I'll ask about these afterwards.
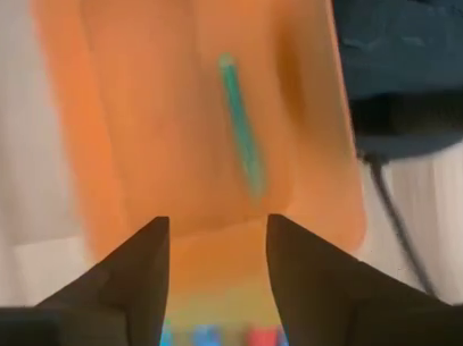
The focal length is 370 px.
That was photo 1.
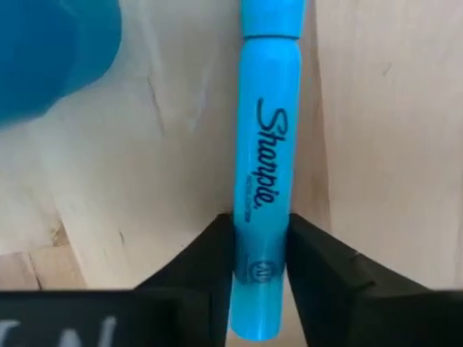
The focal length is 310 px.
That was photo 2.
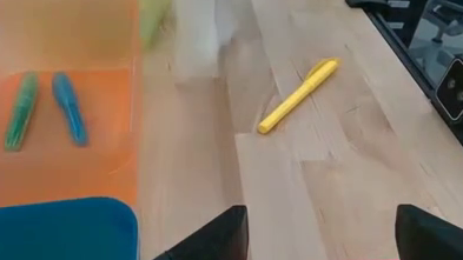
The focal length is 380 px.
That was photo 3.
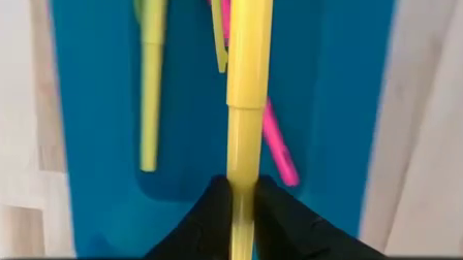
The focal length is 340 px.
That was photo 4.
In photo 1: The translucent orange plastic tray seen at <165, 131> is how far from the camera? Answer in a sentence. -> The camera depth at the translucent orange plastic tray seen at <165, 131> is 22.4cm.
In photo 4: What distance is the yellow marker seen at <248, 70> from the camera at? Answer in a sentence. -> The distance from the camera to the yellow marker seen at <248, 70> is 9.1cm.
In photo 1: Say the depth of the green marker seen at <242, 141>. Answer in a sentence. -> The distance between the camera and the green marker seen at <242, 141> comes out to 22.9cm.
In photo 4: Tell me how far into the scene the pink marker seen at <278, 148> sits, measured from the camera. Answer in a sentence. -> From where the picture was taken, the pink marker seen at <278, 148> is about 19.3cm away.
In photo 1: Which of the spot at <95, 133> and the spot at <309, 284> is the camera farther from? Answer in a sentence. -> Of the pair the spot at <95, 133> and the spot at <309, 284>, the one farther out is the spot at <95, 133>.
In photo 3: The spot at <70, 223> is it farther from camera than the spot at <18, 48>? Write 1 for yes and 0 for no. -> 0
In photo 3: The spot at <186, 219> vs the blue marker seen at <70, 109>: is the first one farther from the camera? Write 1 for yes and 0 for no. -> 0
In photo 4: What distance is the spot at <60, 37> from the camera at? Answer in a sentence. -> The distance between the camera and the spot at <60, 37> comes out to 18.3cm.
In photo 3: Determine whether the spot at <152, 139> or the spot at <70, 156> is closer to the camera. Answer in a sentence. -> Comparing the spot at <152, 139> and the spot at <70, 156>, the smaller distance from the camera belongs to the spot at <70, 156>.
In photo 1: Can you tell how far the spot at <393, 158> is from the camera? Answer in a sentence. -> The distance from the camera to the spot at <393, 158> is 22.9cm.
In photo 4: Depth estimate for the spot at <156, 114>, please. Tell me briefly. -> From the lens, the spot at <156, 114> is about 19.1cm away.
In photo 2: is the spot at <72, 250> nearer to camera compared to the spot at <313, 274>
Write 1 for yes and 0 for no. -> 0
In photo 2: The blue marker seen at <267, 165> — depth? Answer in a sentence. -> The blue marker seen at <267, 165> is at a depth of 8.7cm.
